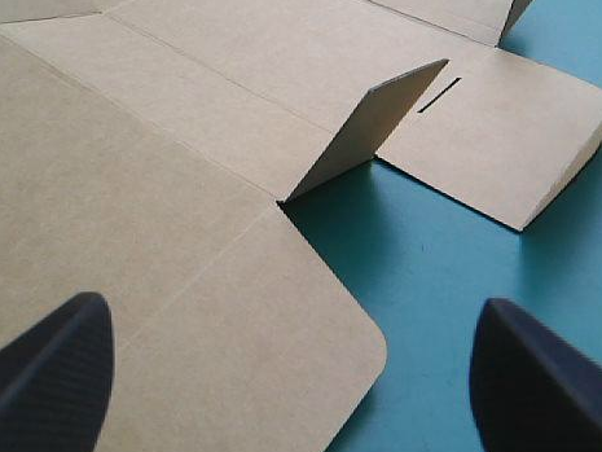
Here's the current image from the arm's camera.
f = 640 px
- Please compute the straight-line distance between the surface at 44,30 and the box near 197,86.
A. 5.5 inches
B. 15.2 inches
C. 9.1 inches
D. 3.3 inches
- A
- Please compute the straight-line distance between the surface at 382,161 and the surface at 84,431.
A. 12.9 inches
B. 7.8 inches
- A
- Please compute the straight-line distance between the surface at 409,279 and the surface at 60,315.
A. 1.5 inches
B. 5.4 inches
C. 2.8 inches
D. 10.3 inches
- D
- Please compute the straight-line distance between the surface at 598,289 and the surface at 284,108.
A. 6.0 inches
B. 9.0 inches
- B
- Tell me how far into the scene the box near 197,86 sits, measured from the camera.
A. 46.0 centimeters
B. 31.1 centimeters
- A
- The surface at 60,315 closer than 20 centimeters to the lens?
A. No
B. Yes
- B
